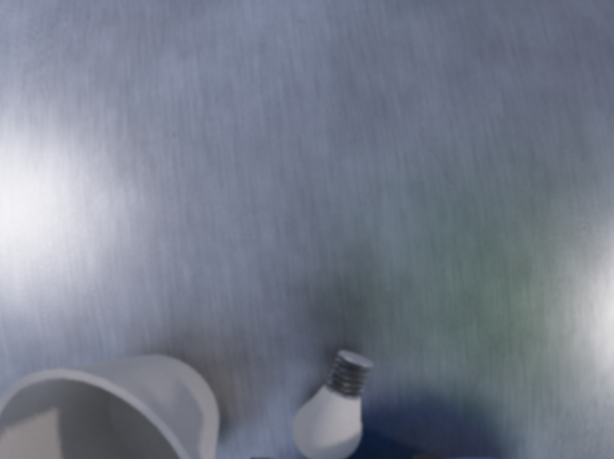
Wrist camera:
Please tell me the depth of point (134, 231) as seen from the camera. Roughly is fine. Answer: Point (134, 231) has a depth from the camera of 210mm.
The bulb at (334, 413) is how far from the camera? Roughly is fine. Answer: Looking through the camera, the bulb at (334, 413) is about 176mm away.
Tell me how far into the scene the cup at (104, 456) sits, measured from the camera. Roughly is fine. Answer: The cup at (104, 456) has a depth from the camera of 183mm.
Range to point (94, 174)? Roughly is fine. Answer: The range from the camera to point (94, 174) is 212mm.
